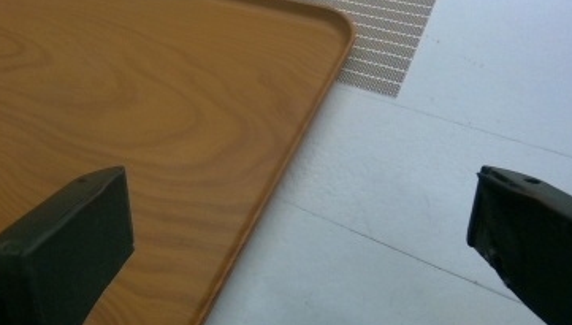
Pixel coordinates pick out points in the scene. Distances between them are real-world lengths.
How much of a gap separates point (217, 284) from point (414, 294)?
0.09 meters

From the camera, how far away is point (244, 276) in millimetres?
176

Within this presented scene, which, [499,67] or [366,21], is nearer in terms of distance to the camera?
[499,67]

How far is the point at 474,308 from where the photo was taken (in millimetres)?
165

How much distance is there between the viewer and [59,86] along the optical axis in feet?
0.83

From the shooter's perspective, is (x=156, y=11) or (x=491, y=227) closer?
(x=491, y=227)

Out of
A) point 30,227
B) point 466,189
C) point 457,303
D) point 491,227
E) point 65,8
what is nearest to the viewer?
point 30,227

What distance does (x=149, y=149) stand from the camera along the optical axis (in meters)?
0.22

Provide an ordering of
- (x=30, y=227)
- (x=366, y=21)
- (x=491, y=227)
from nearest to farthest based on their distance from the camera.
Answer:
(x=30, y=227)
(x=491, y=227)
(x=366, y=21)

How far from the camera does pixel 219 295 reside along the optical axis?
17.1cm

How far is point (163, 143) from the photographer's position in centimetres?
21.7

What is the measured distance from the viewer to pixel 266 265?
17.8 cm

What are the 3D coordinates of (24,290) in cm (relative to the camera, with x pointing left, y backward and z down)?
(4.4, -5.5, 2.1)

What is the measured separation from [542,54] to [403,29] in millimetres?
94

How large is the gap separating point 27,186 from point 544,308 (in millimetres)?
255

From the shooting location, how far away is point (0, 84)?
25.8cm

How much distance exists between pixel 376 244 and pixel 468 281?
4.5 cm

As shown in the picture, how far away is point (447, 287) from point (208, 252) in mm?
119

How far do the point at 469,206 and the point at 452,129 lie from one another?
0.05 m

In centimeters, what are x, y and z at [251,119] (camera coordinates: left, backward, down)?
(2.3, -22.3, -2.8)

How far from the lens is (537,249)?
7.6 centimetres

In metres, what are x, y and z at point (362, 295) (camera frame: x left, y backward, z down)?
(-0.036, -0.170, 0.064)
